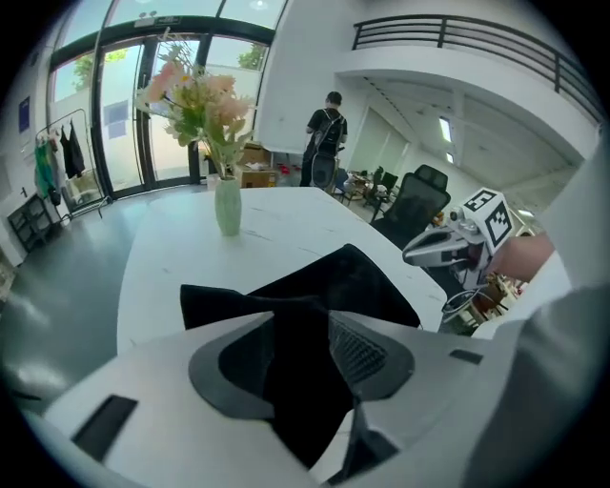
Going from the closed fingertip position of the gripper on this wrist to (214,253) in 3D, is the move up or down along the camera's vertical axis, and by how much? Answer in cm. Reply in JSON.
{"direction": "up", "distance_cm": 3.3}

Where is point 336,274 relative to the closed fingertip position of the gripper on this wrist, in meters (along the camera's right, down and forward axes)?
(0.052, 0.003, 0.145)

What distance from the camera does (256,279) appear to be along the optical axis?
0.802 feet

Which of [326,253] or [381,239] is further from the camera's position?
[381,239]

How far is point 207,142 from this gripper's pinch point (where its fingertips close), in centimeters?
26.5

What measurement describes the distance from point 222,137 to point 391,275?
0.458 metres

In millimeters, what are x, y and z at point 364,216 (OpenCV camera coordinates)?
(1433, -615, 3233)

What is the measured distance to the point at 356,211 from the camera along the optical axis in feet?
11.160

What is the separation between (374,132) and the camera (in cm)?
323.5

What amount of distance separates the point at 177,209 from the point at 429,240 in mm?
605

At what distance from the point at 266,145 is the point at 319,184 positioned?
3.932ft

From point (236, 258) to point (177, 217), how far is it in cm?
22.7

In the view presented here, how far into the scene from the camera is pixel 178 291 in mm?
185

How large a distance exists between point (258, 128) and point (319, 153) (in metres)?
1.183

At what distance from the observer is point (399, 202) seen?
1.329 m

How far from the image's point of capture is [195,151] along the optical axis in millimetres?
1744

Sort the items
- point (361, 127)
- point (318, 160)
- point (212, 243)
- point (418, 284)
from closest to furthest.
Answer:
point (212, 243) < point (418, 284) < point (318, 160) < point (361, 127)

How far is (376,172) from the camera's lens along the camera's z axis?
136.81 inches

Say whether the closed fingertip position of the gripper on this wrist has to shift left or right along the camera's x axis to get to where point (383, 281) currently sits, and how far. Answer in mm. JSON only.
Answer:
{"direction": "right", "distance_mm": 149}

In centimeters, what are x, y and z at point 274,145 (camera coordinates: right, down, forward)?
(-50.1, -169.3, 220.1)

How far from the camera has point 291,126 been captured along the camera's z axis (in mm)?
2103

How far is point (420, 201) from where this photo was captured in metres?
1.180

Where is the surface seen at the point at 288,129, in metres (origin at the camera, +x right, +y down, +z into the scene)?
(-0.270, -1.974, 2.115)

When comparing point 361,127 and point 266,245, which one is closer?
point 266,245

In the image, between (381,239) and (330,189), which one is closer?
(381,239)

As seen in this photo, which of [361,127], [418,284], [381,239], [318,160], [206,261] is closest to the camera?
[206,261]

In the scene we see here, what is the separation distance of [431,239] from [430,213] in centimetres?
140.7
